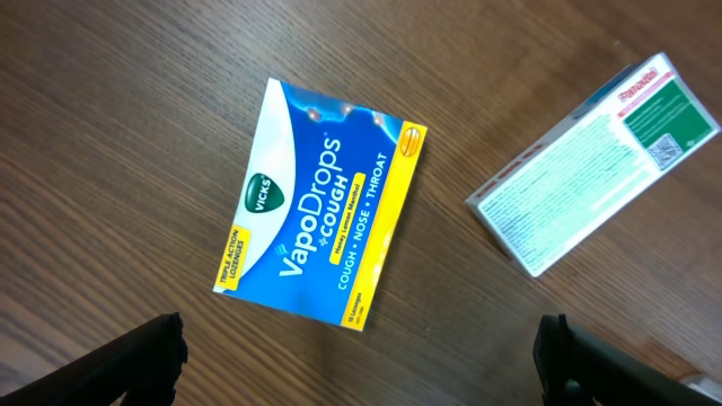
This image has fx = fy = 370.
Tell me if the point at (413, 215) is beyond 13 centimeters from the camera. (Y/N)
=> Y
Can you tell how far the point at (544, 77) is from the camera? Give it in cm. Digits only.
=> 20.4
Not the pixel distance, the real one: how far is the point at (438, 204) from the point at (266, 46)? Give it in cm. Digits only.
=> 12.9
how far away is the point at (438, 204) from the camera in this shot
Give it in cm. Digits only.
=> 21.1
Camera distance of the point at (610, 157)? Give it in cm. Digits only.
=> 18.4
Distance, the point at (615, 68) to the point at (610, 157)? Give it in cm. Digits only.
=> 6.0
Please estimate how far the point at (413, 215) lies from the point at (255, 203). Give it in cm. Digits only.
=> 8.8
Which is further off, the point at (255, 203) or the point at (615, 68)?
=> point at (615, 68)
